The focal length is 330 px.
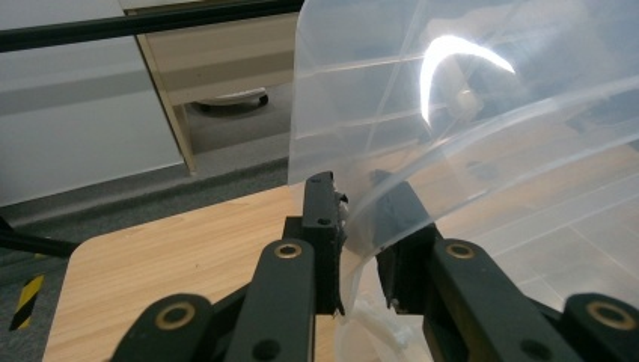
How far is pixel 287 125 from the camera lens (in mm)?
1726

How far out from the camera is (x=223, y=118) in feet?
5.966

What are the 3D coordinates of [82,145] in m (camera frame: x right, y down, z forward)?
(-0.882, -0.128, 1.207)

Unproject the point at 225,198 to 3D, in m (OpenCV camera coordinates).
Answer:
(-0.382, 0.076, 1.338)

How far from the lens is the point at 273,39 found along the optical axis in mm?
1287

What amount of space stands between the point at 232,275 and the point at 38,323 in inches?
39.06

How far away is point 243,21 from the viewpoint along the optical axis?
120.7cm

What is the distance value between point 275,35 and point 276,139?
0.514 m

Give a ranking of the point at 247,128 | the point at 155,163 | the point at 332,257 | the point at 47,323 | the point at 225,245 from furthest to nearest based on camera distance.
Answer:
the point at 247,128 → the point at 155,163 → the point at 47,323 → the point at 225,245 → the point at 332,257

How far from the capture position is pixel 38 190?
4.089ft

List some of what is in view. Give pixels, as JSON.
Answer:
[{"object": "plastic lid", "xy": [466, 128]}]

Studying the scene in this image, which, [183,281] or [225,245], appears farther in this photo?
[225,245]

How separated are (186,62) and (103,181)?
600 millimetres

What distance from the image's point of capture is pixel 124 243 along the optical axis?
0.397 m

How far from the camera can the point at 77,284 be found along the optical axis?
0.355 m

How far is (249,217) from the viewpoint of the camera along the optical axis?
0.421m

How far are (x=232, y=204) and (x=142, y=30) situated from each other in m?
0.626

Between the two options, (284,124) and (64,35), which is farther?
(284,124)
